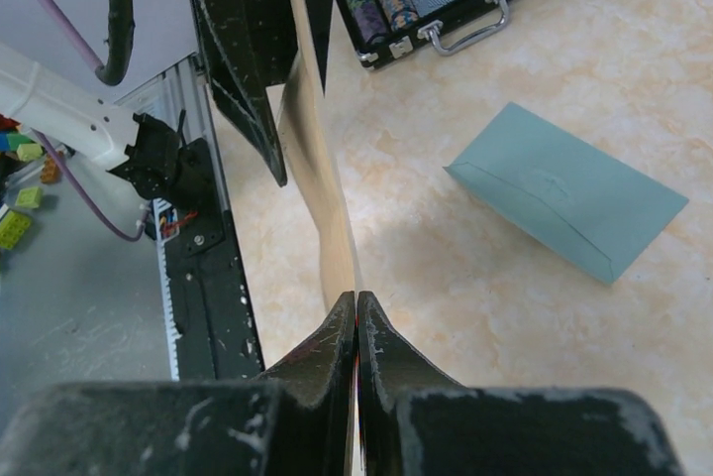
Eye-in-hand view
[request] From where this photo was taken, how far away is the teal envelope?
[reply] Approx. 45.5 cm.
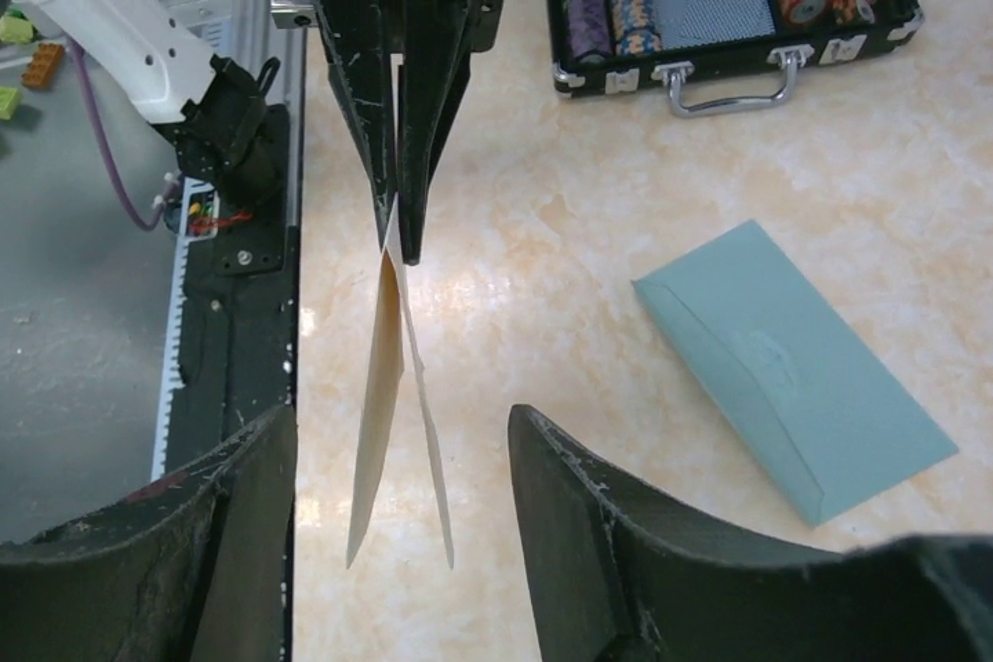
[request] From where this photo was taken, how far away is the teal envelope?
[reply] Approx. 42.8 cm.
